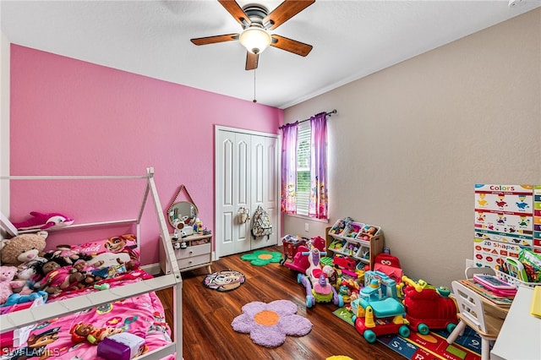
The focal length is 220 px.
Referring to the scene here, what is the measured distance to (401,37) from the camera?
2.14 m

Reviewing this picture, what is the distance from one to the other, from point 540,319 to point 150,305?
221cm

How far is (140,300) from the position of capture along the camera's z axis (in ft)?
5.63

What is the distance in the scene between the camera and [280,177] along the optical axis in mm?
4223

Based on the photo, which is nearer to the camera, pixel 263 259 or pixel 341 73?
pixel 341 73

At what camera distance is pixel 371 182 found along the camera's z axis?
2854 millimetres

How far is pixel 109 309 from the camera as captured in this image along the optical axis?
5.15 feet

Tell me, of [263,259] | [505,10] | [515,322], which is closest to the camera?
[515,322]

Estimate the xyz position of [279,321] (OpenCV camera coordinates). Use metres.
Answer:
(0.08, 1.28, 2.02)

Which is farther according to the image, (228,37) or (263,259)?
(263,259)

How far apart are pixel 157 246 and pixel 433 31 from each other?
3903 millimetres

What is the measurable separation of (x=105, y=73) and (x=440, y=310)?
422cm

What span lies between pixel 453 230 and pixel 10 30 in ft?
14.7

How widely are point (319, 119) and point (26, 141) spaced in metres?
3.48

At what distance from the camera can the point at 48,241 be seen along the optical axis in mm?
2350

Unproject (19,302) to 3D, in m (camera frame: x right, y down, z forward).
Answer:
(-1.80, 0.88, 1.61)

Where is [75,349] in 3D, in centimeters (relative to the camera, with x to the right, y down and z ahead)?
(-104, 91, 120)

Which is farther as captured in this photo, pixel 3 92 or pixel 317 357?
pixel 3 92

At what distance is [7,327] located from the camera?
0.61 m

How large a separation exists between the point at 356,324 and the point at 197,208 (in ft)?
8.00

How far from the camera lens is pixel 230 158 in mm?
3674

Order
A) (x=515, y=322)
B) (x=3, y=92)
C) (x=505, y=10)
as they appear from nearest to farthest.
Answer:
1. (x=515, y=322)
2. (x=505, y=10)
3. (x=3, y=92)

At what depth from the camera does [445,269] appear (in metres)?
2.21
